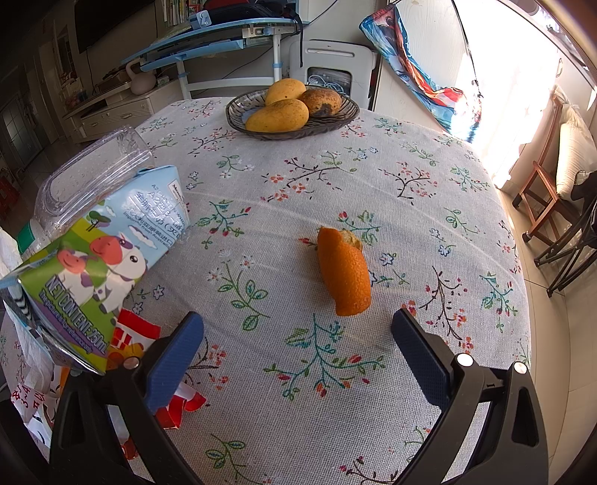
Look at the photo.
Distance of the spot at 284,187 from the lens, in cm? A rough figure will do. Approx. 16 centimetres.
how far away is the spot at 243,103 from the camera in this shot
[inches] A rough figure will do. Approx. 9 inches.
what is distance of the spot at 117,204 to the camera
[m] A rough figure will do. Approx. 0.08 metres.
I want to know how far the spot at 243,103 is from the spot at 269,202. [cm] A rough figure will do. Approx. 17 centimetres.
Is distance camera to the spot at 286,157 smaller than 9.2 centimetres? No.
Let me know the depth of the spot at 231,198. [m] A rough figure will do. Approx. 0.16 metres.
